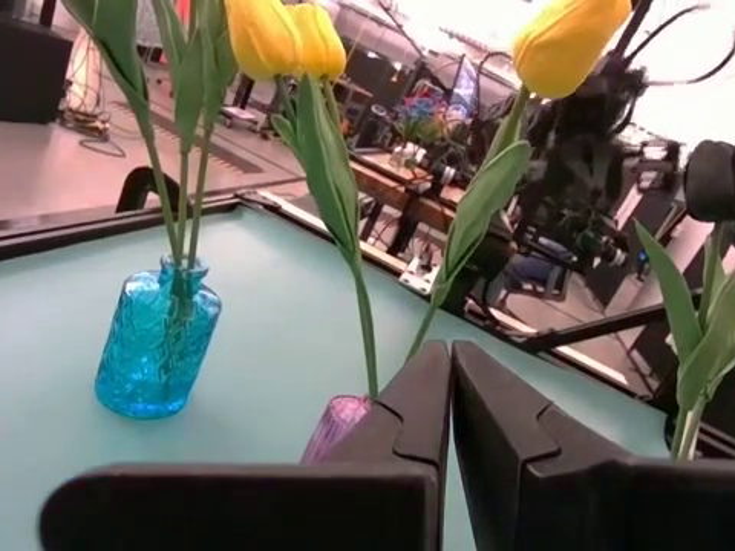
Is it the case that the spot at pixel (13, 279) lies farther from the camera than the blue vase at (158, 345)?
Yes.
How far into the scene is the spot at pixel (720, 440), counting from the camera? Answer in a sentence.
From the viewpoint of this photo, the spot at pixel (720, 440) is 72.9 cm away.
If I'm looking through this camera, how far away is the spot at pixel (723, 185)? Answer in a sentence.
The spot at pixel (723, 185) has a depth from the camera of 25.2 cm.
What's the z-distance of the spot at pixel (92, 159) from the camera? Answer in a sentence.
As far as I can tell, the spot at pixel (92, 159) is 326.2 cm from the camera.
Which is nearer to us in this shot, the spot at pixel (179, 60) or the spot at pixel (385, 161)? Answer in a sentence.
Comparing the spot at pixel (179, 60) and the spot at pixel (385, 161), the smaller distance from the camera belongs to the spot at pixel (179, 60).
